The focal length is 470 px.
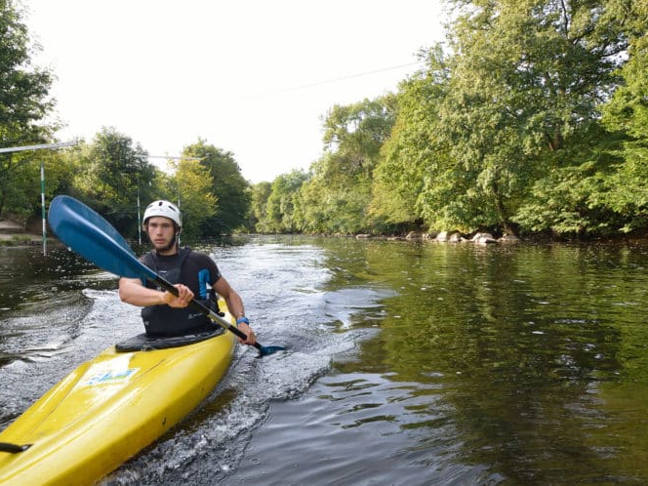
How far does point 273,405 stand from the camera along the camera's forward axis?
3.31m

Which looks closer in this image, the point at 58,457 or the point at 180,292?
the point at 58,457

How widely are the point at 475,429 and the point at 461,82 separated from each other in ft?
71.9

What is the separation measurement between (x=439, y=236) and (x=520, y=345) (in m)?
25.3

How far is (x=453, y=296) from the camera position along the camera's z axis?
771 cm

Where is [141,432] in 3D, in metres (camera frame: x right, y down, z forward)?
(-0.99, 1.03, 2.45)

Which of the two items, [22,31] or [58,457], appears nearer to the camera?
[58,457]

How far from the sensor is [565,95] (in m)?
20.4

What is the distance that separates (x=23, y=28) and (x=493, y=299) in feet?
72.1

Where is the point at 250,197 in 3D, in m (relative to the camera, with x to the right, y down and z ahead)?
(-9.18, -5.59, 56.83)

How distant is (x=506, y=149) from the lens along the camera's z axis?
68.9ft

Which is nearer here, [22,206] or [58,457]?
[58,457]

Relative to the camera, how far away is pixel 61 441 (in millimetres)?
2089

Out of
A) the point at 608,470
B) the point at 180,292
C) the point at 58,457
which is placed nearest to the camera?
the point at 58,457

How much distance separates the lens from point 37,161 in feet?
86.8

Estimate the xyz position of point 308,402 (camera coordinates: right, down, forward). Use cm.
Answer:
(-12, 114, 334)

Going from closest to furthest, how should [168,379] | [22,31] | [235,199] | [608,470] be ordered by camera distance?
[608,470], [168,379], [22,31], [235,199]

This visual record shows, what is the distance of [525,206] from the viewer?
22212 millimetres

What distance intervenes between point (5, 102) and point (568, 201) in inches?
894

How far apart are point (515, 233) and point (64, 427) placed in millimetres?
25330

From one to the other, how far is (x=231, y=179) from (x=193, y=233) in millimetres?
14140

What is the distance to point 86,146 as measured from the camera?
32.4 meters

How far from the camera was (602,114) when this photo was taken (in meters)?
19.4
